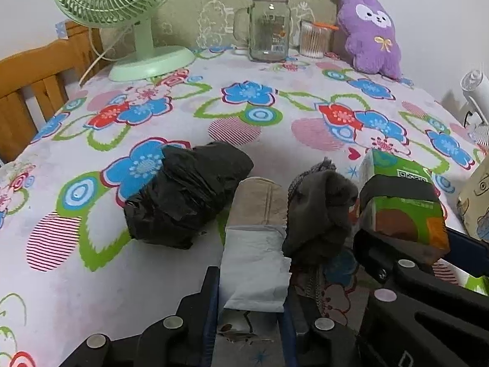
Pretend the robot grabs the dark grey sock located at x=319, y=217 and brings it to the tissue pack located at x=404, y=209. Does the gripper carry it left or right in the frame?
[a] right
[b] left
[a] right

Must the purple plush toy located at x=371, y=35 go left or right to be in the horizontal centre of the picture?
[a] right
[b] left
[b] left

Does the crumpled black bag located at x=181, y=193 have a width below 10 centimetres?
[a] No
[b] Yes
[b] Yes

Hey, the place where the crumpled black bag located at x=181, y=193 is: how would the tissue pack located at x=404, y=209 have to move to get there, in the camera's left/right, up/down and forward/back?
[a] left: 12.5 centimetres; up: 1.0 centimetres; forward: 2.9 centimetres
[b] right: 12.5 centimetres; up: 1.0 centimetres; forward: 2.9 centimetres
[a] left: 12.5 centimetres; up: 1.0 centimetres; forward: 2.9 centimetres

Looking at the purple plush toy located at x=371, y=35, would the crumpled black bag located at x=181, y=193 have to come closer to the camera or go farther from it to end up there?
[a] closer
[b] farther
[b] farther

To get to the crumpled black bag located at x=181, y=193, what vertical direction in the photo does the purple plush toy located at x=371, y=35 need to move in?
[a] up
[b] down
[b] down

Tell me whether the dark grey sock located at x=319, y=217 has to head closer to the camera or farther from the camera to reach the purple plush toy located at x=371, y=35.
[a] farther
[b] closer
[a] farther

